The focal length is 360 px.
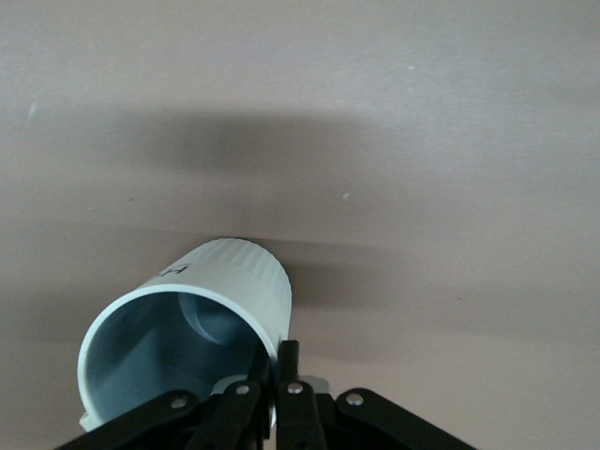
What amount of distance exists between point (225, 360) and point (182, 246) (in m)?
0.078

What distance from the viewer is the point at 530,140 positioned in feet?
0.675

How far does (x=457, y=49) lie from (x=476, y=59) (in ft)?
0.040

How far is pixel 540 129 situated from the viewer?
20.4 cm

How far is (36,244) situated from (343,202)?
0.210m

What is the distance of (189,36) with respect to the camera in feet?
0.667

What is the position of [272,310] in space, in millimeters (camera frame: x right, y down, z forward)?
(-13, 38, 163)

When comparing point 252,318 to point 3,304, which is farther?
point 3,304

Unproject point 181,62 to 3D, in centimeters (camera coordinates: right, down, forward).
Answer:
(-7.0, -9.4, 20.7)

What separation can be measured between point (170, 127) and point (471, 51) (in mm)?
177

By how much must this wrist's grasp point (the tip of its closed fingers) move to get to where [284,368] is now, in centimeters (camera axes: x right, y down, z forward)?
(0.4, -0.7, -3.1)

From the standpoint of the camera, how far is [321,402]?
11.8 cm

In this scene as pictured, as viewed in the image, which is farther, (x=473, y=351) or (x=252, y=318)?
(x=473, y=351)

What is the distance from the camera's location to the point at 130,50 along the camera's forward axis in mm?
207

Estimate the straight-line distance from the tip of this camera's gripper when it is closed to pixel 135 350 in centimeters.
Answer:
6.9

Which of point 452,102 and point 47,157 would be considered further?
point 47,157

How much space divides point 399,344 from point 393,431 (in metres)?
0.162

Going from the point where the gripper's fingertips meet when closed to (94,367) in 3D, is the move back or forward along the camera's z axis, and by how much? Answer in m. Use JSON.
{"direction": "back", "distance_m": 0.022}

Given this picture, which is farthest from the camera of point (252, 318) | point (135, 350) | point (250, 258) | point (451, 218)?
point (451, 218)

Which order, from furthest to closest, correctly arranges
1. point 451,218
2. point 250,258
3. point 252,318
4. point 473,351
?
point 473,351 > point 451,218 > point 250,258 > point 252,318

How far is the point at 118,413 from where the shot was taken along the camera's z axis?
5.77 inches

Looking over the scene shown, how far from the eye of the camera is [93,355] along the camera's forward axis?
141 millimetres

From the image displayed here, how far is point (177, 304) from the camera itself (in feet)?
0.717

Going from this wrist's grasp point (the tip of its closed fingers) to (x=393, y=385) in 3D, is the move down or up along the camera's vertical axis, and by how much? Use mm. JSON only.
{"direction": "down", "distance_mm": 54}

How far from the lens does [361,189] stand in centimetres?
22.0

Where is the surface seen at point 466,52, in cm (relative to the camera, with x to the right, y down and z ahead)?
(8.9, -9.5, 19.6)

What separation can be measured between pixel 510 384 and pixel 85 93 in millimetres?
336
